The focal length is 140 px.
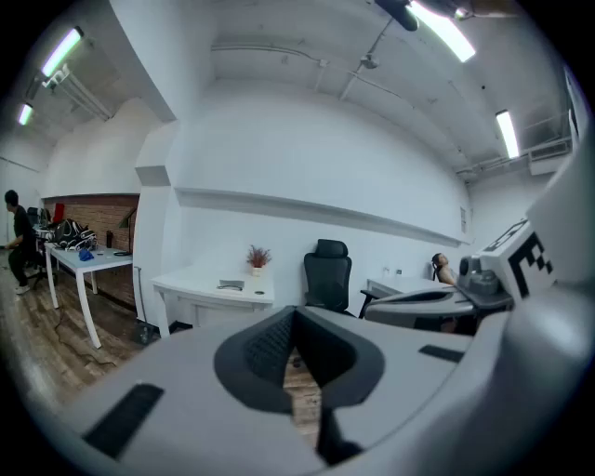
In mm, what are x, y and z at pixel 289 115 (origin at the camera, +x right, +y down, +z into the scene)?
(-77, -1330, 1238)

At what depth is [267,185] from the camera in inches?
46.97

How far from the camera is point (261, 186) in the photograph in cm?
118.3

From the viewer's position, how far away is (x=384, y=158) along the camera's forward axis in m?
1.468

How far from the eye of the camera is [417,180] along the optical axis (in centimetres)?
159.6

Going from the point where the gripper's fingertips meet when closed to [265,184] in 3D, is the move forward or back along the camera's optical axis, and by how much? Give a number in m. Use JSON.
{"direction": "forward", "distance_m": 1.079}

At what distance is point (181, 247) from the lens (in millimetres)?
1169

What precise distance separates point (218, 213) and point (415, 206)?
2401mm

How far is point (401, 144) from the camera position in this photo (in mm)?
1556

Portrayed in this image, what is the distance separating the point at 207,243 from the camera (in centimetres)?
122.7

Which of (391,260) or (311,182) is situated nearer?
(311,182)

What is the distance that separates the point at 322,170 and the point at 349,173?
1.011 feet

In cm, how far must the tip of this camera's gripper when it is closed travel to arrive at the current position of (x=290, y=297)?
138.5

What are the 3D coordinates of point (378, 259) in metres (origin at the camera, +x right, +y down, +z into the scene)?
(1.015, 0.271, 1.581)

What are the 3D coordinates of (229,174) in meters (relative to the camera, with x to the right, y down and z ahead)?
(-0.606, -0.573, 1.126)

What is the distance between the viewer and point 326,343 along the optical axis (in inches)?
2.51

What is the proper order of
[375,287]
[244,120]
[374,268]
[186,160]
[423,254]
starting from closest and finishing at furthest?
[186,160] → [244,120] → [375,287] → [374,268] → [423,254]

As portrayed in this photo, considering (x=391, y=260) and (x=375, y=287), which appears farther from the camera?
(x=391, y=260)

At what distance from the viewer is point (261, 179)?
1183mm

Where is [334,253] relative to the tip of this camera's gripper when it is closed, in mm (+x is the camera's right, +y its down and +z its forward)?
(361, 98, 1239)

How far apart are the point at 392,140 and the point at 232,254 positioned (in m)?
2.515

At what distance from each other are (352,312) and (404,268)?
99.6cm

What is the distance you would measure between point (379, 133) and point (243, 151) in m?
1.771

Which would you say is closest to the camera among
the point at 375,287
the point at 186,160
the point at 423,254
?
the point at 186,160

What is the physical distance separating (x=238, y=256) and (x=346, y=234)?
3.764 ft

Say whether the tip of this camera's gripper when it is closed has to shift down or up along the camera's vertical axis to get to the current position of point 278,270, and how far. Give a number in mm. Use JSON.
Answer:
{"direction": "down", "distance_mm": 264}

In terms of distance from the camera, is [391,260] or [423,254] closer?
[391,260]
